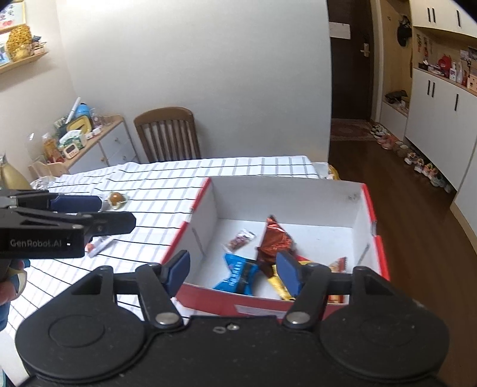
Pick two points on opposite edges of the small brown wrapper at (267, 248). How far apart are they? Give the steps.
True size ~ 5.9 cm
Edge pixels: (256, 258), (286, 233)
Size in the image = sqrt((286 - 256)**2 + (258 - 233)**2) = 39 px
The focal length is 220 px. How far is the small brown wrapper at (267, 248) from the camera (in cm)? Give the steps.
Depth = focal length * true size / size in the image = 220 * 5.9 / 39 = 33.3 cm
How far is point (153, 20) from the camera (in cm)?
84.6
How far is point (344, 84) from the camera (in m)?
2.251
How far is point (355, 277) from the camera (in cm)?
7.8
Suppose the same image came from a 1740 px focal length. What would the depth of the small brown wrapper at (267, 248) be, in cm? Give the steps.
Depth = focal length * true size / size in the image = 1740 * 5.9 / 39 = 263.2 cm
